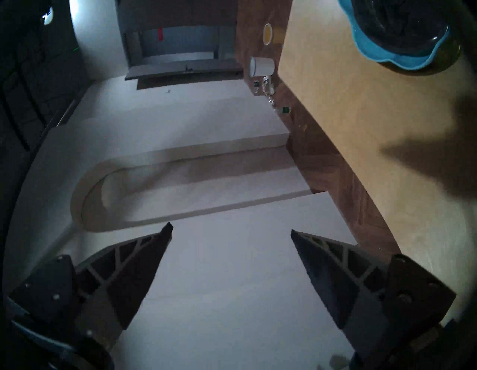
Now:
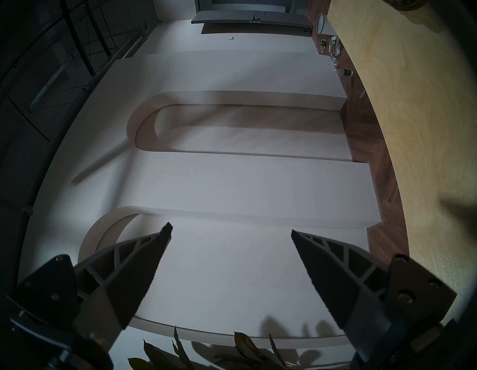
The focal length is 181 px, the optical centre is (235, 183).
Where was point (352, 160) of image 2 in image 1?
[311, 190]
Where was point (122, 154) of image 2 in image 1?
[70, 242]
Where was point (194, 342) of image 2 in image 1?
out of view
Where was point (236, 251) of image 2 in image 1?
[227, 322]
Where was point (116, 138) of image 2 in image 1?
[61, 221]
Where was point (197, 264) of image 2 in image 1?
[189, 349]
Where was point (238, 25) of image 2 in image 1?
[172, 77]
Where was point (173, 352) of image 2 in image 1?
out of view
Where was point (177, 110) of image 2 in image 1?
[123, 176]
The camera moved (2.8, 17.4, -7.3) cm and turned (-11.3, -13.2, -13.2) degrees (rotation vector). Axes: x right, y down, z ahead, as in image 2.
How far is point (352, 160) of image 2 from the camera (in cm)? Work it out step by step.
In image 1: (311, 190)
Lens distortion: too large to triangulate
Estimated depth ≈ 160.7 cm
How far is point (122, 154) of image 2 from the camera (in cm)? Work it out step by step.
In image 1: (70, 242)
Lens distortion: too large to triangulate
Estimated depth ≈ 151.9 cm
